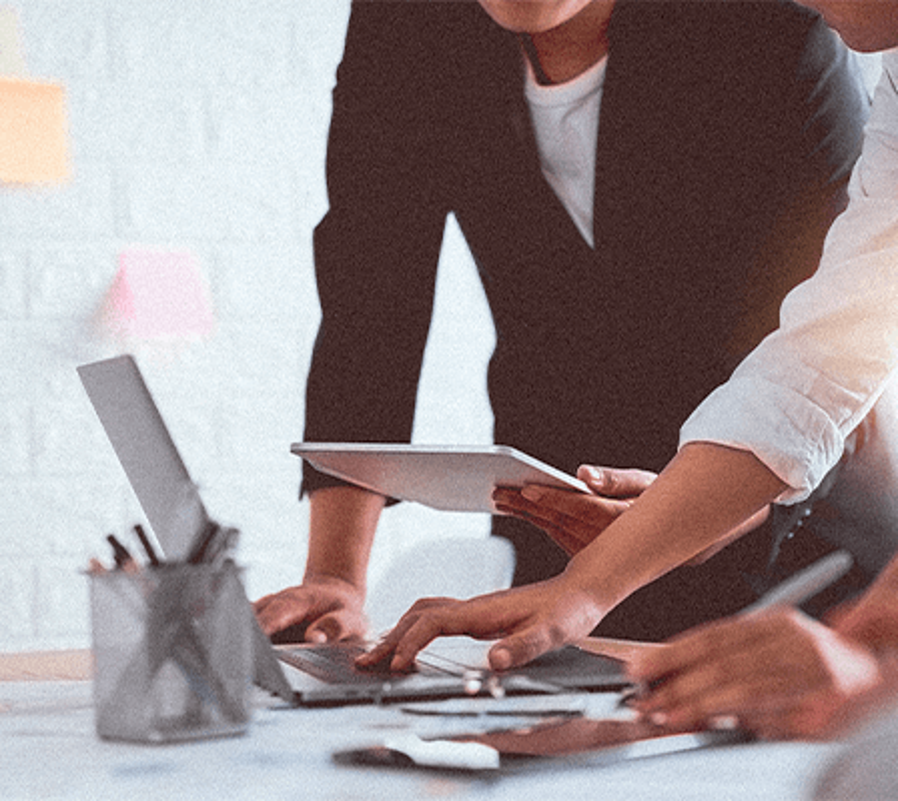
Q1. The shirt cuff located at <770, 431> vs the pen holder located at <171, 653>, which is nearer the lens?
a: the shirt cuff
b: the pen holder
A1. b: the pen holder

Q2. What's the pen holder located at <171, 653>'s width?
a: 4 cm
b: 8 cm
c: 6 cm
d: 3 cm
A2. b: 8 cm

Q3. What distance is there between the shirt cuff located at <770, 431> and the tablet located at <433, 471>?
a: 25 cm
b: 37 cm
A3. a: 25 cm

